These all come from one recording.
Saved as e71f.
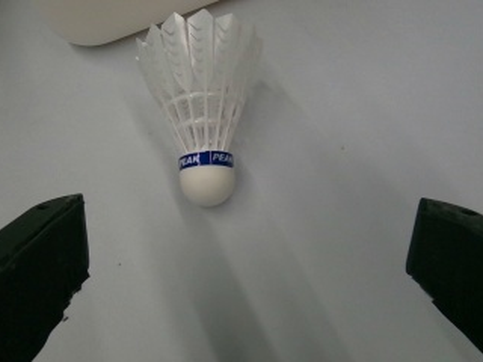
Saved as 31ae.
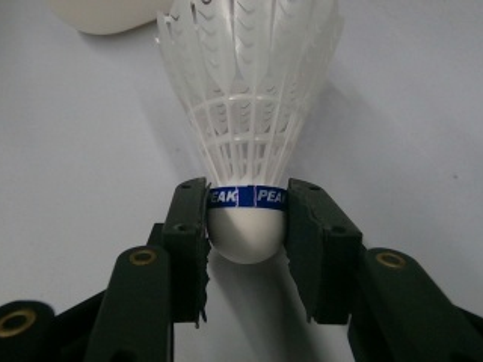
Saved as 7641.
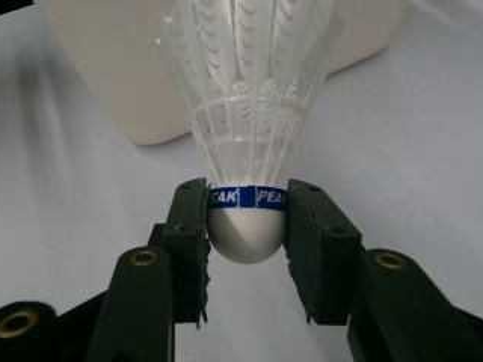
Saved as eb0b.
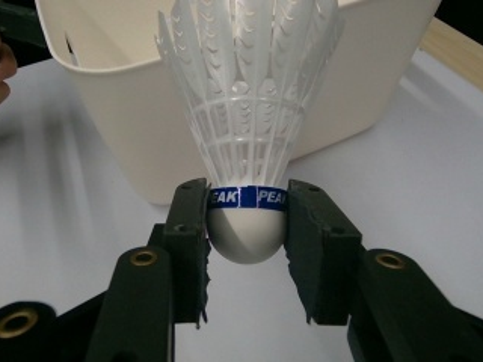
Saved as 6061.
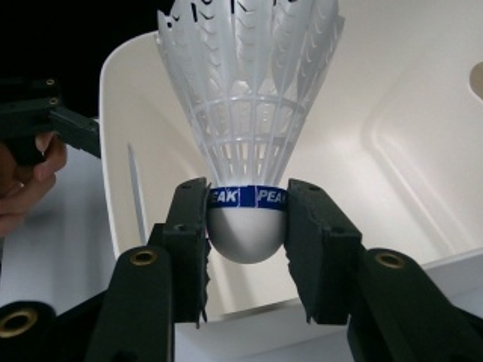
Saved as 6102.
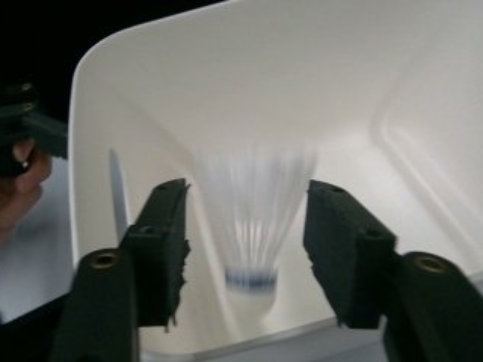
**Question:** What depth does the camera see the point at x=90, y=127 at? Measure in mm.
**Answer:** approx. 155 millimetres

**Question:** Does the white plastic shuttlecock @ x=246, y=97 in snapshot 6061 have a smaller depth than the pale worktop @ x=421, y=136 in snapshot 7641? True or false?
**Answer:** true

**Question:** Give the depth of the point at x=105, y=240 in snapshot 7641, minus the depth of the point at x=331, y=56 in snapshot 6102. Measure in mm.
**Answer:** -39 millimetres

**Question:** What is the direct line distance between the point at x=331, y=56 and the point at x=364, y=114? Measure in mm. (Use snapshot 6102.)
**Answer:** approx. 77 millimetres

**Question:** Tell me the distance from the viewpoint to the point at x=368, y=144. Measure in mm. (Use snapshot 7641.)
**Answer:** approx. 233 millimetres

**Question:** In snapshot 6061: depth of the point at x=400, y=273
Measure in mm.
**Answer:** approx. 64 millimetres

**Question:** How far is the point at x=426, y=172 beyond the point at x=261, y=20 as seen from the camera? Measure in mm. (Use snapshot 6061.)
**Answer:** approx. 227 millimetres

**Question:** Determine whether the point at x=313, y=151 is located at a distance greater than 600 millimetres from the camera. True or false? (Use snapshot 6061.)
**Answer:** false

